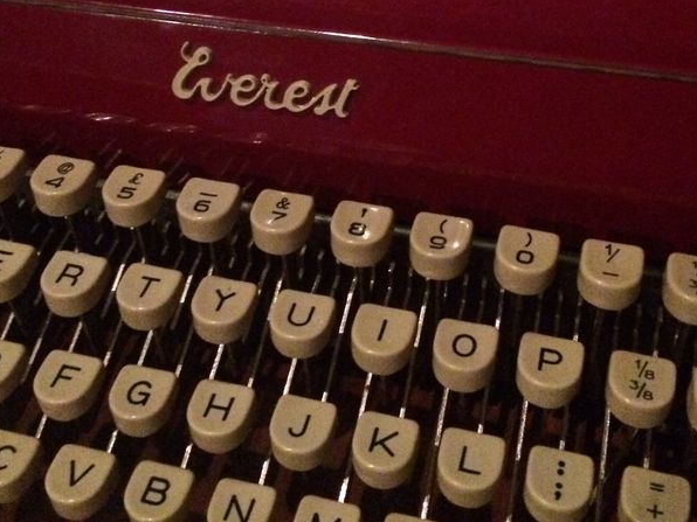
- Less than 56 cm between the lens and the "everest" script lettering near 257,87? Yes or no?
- yes
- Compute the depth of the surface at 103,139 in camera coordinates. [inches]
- The surface at 103,139 sits about 13.2 in away.
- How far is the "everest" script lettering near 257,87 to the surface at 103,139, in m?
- Approximately 0.047 m.
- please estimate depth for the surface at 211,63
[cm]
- Maybe 31.6 cm.
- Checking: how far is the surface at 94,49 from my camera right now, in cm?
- 32.1 cm, roughly.
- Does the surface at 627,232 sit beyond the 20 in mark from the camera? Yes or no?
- no
